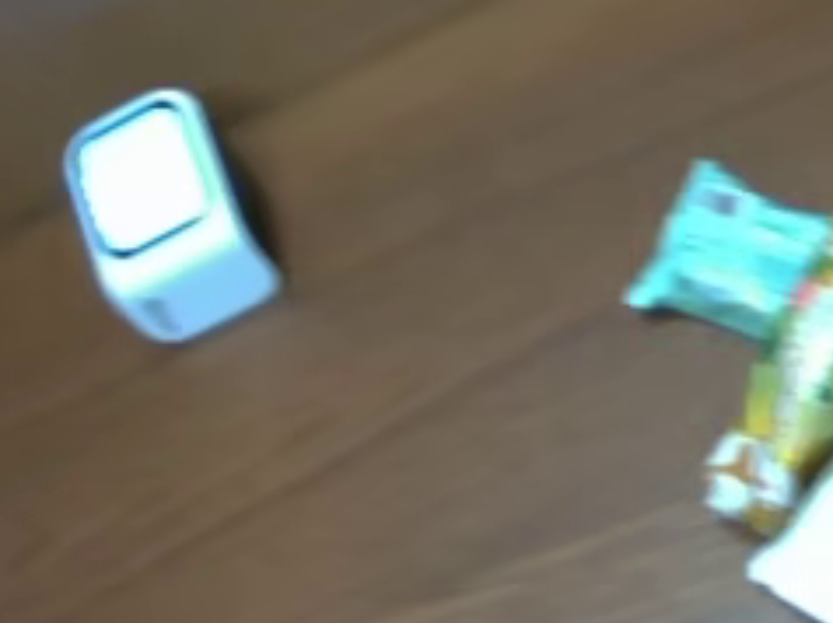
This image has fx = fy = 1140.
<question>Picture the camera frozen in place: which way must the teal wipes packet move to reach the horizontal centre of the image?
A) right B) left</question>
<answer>B</answer>
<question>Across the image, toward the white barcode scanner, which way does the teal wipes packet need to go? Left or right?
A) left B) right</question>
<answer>A</answer>
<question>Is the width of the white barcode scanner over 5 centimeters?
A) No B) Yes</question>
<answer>B</answer>
